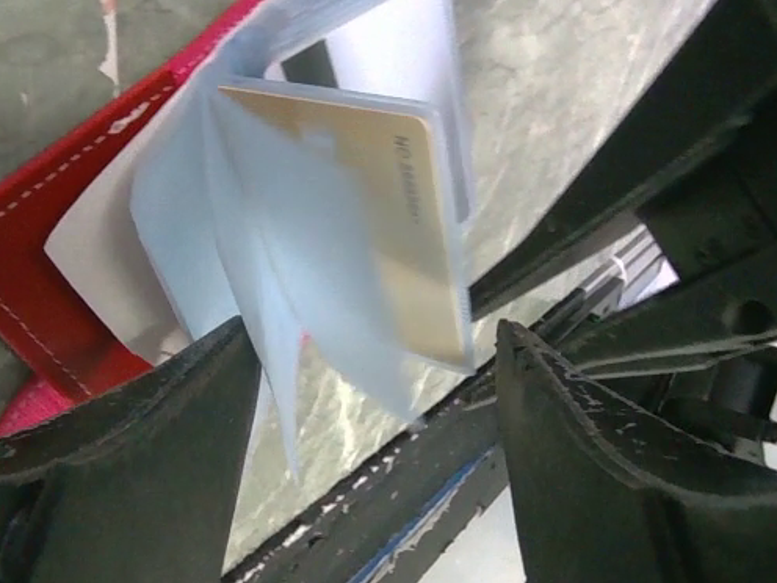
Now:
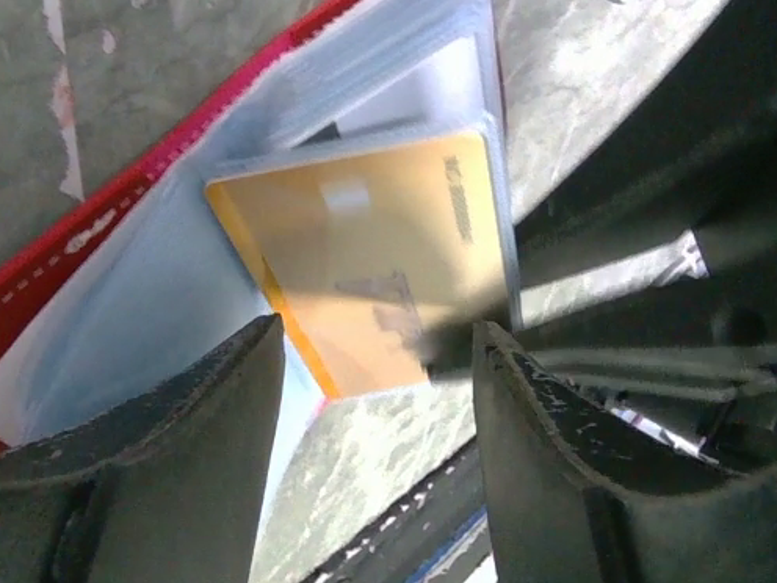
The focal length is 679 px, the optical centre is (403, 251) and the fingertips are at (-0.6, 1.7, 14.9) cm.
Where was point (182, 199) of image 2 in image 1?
[199, 105]
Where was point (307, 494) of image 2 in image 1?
[289, 430]
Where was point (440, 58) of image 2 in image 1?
out of view
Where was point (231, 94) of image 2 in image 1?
[238, 15]
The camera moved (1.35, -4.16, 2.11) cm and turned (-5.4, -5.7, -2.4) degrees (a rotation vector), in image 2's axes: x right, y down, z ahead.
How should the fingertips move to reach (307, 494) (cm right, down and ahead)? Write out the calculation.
Same point in image 1: (289, 430)
Lens distortion: small
Corrected for the turn = (289, 430) rotated by (5.4, 5.7, 2.4) degrees = (353, 358)
Parallax in y = 358 − 494 = -136 px
Pixels from centre = 358 − 251 = 107 px
Depth = (focal length × move down − pixels from centre × move ahead) / parallax = (679 × (-4.16) − 107 × 2.11) / (-136) = (-2824.64 − 225.77) / (-136) = -3050.41 / (-136) = 22.4 cm
Right of the camera = (x − centre x) × depth / focal length = (307 − 403) × 22.4 / 679 = -3.2 cm
Down from the camera = (y − centre y) × depth / focal length = (494 − 251) × 22.4 / 679 = 8.0 cm
From the fingertips = (right, down, depth) − fingertips = (-3.2, 8.0, 22.4) − (-0.6, 1.7, 14.9) = (-2.6, 6.3, 7.5) cm
Is that point where the fingertips would close? no
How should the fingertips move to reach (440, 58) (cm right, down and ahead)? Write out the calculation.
Same point in image 1: out of view, so can't triangulate
Estimated depth ≈ 13.9 cm
Right of the camera = (x − centre x) × depth / focal length = (440 − 403) × 13.9 / 679 = 0.8 cm
Down from the camera = (y − centre y) × depth / focal length = (58 − 251) × 13.9 / 679 = -4.0 cm
From the fingertips = (right, down, depth) − fingertips = (0.8, -4.0, 13.9) − (-0.6, 1.7, 14.9) = (1.4, -5.7, -1.0) cm
Is that point where the fingertips would close? no
